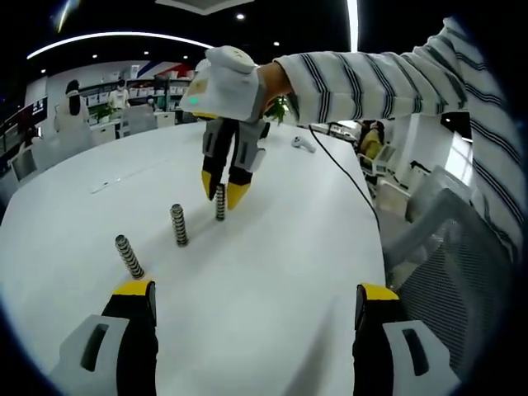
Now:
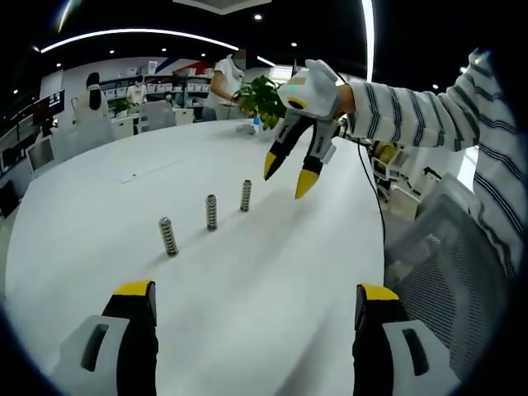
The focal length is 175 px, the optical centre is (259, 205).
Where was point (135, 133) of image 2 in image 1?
[116, 138]
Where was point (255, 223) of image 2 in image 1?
[233, 232]
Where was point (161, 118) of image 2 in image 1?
[142, 122]
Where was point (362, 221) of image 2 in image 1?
[355, 222]
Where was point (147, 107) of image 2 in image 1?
[128, 112]
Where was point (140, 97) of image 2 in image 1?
[122, 102]
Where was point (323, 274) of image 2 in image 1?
[315, 291]
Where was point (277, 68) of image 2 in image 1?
hidden
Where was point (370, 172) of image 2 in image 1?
[354, 168]
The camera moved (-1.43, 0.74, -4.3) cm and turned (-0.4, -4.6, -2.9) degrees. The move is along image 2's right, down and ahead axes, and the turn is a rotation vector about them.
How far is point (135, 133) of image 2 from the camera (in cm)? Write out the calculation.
Match in image 1: (116, 138)
Lens distortion: too large to triangulate
Depth ≈ 215.3 cm
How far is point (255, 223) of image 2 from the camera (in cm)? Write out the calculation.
Match in image 1: (233, 232)
Lens distortion: small
Without the rotation = (233, 232) rotated by (0.4, 4.6, 2.9) degrees = (246, 230)
Shift in x = 246 - 255 = -9 px, too small to triangulate
Depth ≈ 29.2 cm
